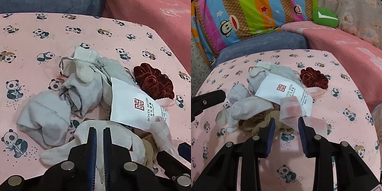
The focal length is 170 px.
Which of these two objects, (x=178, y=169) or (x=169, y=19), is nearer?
(x=178, y=169)

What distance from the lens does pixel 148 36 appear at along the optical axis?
0.436 metres

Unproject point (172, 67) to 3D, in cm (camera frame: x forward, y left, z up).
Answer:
(37.1, -18.1, 6.4)

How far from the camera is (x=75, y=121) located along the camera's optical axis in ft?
0.745

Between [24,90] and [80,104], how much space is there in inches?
3.44

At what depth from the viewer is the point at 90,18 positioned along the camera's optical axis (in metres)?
0.407

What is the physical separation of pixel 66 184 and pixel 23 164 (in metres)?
0.130

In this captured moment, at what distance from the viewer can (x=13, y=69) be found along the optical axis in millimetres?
250

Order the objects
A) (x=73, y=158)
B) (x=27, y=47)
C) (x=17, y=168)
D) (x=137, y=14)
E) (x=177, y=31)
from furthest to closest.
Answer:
(x=137, y=14), (x=177, y=31), (x=27, y=47), (x=17, y=168), (x=73, y=158)

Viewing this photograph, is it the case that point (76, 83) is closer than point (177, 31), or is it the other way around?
point (76, 83)

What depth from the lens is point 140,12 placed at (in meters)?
0.555

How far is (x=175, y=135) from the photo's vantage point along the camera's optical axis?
253 mm

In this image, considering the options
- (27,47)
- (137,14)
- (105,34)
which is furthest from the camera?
(137,14)

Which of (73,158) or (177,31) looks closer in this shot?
(73,158)

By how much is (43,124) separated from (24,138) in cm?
4.1

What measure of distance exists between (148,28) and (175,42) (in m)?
0.108

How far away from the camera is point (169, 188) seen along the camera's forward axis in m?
0.068

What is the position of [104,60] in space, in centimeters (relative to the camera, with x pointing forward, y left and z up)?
(24.9, -1.2, 5.1)

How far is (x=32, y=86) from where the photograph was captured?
24.1cm

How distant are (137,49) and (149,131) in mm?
229

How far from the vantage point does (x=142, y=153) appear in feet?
0.565

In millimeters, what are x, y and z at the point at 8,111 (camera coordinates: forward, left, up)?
(206, 116, -22)

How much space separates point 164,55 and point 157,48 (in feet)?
0.089
